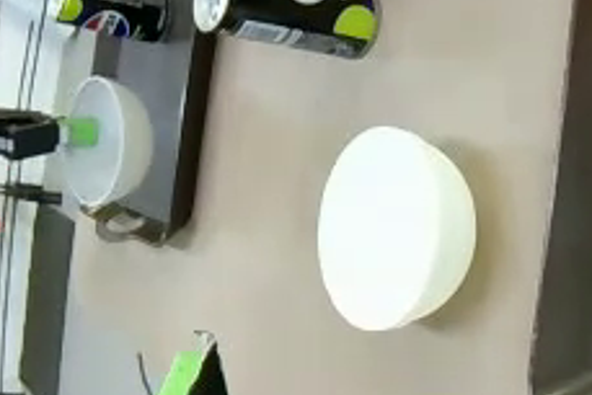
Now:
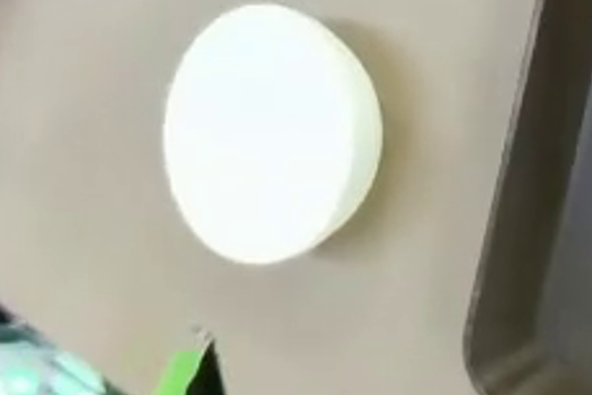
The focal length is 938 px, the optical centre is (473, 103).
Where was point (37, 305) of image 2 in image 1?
out of view
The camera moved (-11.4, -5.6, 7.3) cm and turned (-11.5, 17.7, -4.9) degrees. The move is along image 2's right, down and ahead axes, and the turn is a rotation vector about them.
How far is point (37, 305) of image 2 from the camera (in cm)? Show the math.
Same point in image 1: out of view, so can't triangulate
Estimated depth ≈ 56.3 cm
